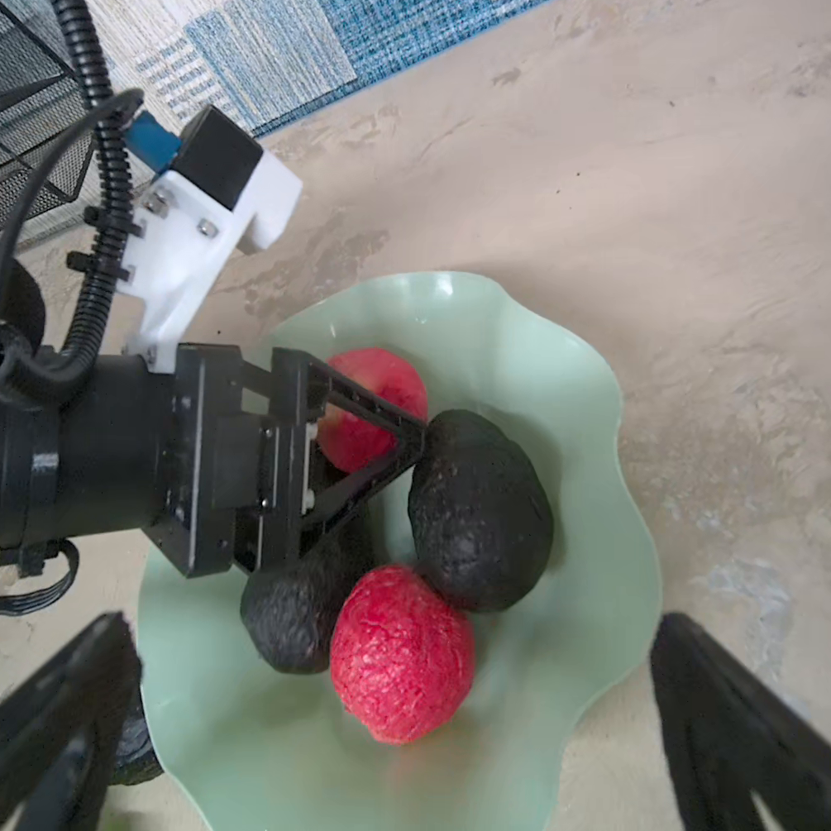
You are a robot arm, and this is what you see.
Input: If someone who confuses left with right were asked to point at the object on the left here, which would they point at, the avocado near (x=480, y=515) or the red apple near (x=354, y=442)?
Output: the avocado
Input: Sweeping across the image from its right edge, which of the avocado near (x=480, y=515) or the red apple near (x=354, y=442) would the gripper draw level with first?
Output: the avocado
